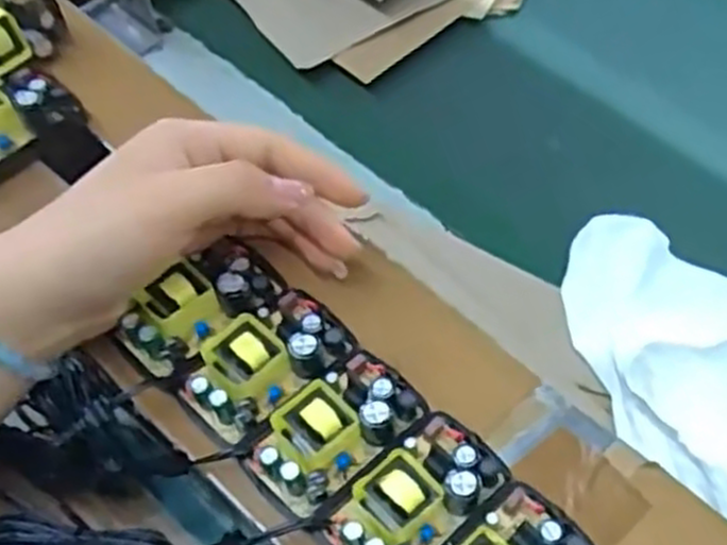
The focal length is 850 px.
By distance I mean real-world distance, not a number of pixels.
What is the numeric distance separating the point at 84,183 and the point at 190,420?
0.100 meters

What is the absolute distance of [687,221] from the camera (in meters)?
0.485

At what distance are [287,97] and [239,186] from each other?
0.761 feet

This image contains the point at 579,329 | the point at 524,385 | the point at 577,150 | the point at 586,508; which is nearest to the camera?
the point at 586,508

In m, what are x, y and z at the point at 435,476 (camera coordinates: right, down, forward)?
(0.026, 0.075, 0.304)

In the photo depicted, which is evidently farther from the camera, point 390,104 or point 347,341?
point 390,104

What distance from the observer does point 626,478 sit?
316 millimetres

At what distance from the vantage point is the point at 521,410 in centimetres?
33.9

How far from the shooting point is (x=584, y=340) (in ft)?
1.292

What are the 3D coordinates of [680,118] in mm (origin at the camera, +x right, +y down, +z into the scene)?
(209, -102, 548)

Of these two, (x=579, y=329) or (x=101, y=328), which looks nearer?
(x=101, y=328)

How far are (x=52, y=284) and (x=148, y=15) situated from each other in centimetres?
29.3

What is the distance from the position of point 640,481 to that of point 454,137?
0.874ft

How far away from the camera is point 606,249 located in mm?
414

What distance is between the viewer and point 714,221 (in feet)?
1.569

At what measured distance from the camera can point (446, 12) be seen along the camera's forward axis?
0.555 meters

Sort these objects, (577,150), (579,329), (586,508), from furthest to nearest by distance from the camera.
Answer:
(577,150) → (579,329) → (586,508)

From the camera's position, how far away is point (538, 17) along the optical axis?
55.8cm

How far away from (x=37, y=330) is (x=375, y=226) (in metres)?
0.181

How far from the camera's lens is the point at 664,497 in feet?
1.017

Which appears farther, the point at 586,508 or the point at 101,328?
the point at 101,328

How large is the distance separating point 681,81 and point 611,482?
33.5 cm

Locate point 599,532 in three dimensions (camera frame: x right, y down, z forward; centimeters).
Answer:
(9.0, 9.9, 30.6)
